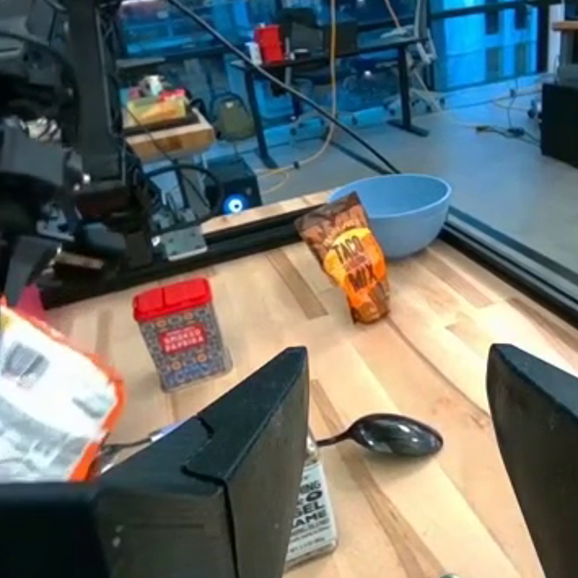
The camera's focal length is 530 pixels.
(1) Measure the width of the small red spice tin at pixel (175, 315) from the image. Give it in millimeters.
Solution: 59 millimeters.
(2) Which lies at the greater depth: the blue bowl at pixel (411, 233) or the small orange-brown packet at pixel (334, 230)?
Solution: The blue bowl.
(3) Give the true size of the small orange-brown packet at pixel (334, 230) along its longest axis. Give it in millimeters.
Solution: 122 millimeters.
